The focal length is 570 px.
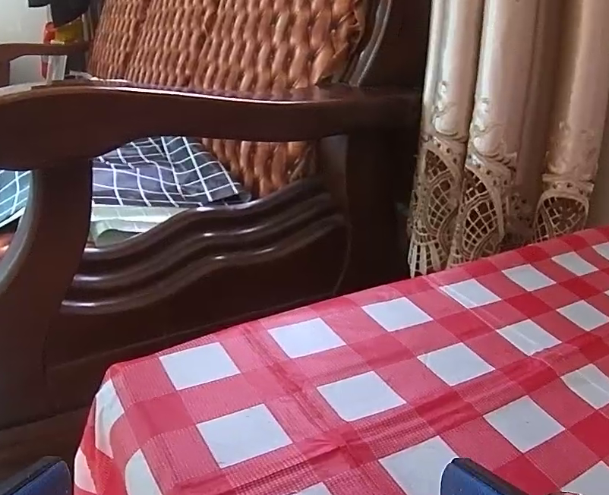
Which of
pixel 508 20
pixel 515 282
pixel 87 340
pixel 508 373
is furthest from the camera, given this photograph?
pixel 87 340

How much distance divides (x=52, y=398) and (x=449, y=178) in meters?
0.513

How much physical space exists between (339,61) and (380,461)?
1.965 ft

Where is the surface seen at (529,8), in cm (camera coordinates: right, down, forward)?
(23.1, -24.9, 51.4)

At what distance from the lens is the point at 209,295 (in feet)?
2.148

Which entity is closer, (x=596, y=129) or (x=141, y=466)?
(x=141, y=466)

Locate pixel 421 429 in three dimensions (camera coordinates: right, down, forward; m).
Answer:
(0.055, 0.083, 0.252)

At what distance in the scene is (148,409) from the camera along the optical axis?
10.01 inches

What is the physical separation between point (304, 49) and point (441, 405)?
0.631 metres

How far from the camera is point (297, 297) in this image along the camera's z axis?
725 mm

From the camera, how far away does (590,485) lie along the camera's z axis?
0.721ft

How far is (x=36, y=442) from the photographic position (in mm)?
596

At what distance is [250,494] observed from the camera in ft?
0.695

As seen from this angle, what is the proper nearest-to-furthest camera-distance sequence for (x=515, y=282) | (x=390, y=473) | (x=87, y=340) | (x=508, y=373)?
(x=390, y=473) → (x=508, y=373) → (x=515, y=282) → (x=87, y=340)

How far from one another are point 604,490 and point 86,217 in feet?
1.686

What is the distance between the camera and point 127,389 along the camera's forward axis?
0.873 ft

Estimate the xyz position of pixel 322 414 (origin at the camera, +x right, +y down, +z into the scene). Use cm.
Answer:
(0.9, 7.8, 25.8)

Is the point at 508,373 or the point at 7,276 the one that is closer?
the point at 508,373

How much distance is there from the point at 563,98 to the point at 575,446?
1.414 feet

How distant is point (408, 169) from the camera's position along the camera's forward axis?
2.352 feet

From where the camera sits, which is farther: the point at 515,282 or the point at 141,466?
the point at 515,282

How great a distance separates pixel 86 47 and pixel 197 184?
140.9 centimetres

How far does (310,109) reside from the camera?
0.615 m
